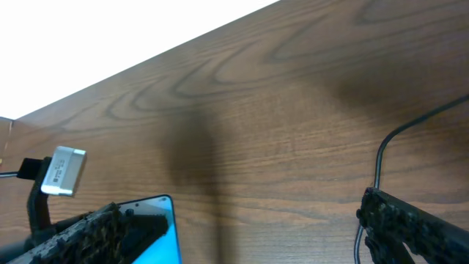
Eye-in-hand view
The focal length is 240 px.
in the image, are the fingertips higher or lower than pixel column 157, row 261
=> higher
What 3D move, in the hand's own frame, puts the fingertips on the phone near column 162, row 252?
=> left 7.4 cm; down 14.7 cm; forward 9.9 cm
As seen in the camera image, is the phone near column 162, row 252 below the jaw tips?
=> yes
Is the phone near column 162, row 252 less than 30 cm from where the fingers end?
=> yes
